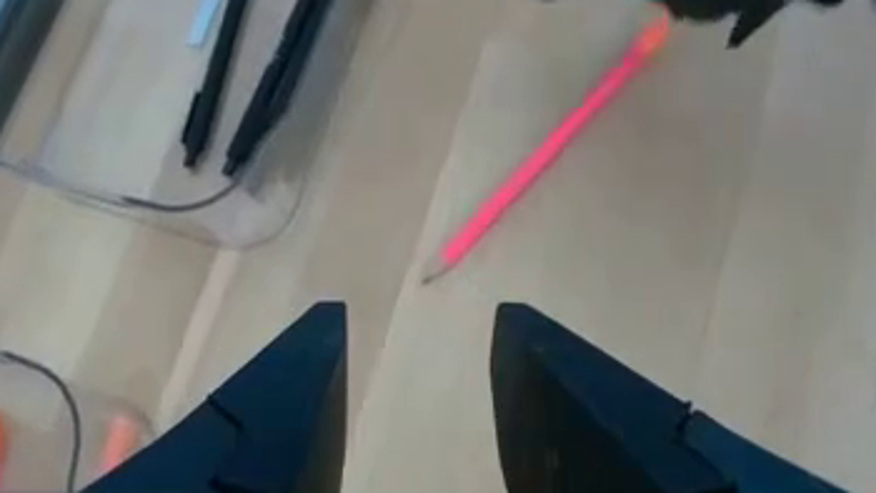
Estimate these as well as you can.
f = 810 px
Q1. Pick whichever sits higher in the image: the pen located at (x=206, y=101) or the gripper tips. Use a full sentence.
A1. In the image, the pen located at (x=206, y=101) appears higher than the gripper tips.

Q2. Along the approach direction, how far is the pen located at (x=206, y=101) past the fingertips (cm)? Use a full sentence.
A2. In the pointing direction, the distance still to close between the jaws and the pen located at (x=206, y=101) is 33.4 centimeters.

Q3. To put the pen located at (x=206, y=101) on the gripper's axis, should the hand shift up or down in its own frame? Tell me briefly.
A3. Move down.

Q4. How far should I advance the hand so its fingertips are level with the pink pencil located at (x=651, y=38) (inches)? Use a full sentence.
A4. For the fingertips to be even with the pink pencil located at (x=651, y=38), the arm must advance 12.9 inches.

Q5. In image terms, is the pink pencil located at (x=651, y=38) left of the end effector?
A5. Nope.

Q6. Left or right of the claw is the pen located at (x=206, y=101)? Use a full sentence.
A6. To reach the pen located at (x=206, y=101), the hand has to go left.

